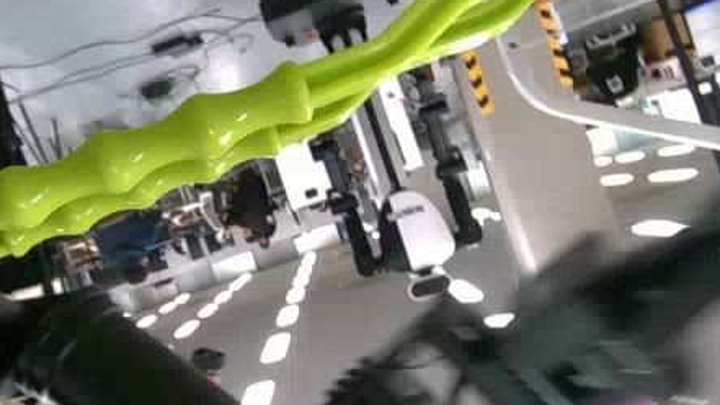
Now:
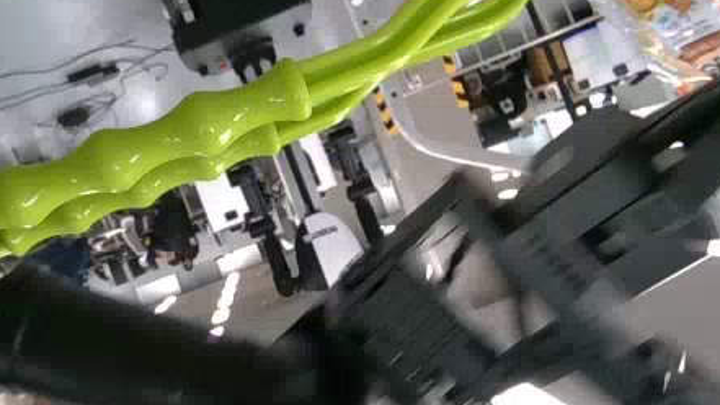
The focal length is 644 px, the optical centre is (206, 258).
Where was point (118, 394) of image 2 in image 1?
moved
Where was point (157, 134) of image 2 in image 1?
moved
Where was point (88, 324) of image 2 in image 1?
moved
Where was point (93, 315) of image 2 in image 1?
moved
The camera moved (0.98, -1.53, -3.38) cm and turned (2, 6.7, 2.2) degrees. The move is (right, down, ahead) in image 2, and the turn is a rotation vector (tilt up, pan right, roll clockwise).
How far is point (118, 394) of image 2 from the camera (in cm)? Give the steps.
Match in image 1: it moved, so can't triangulate
Estimated depth ≈ 33.0 cm
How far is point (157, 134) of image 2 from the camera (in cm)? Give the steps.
Match in image 1: it moved, so can't triangulate
Estimated depth ≈ 14.3 cm
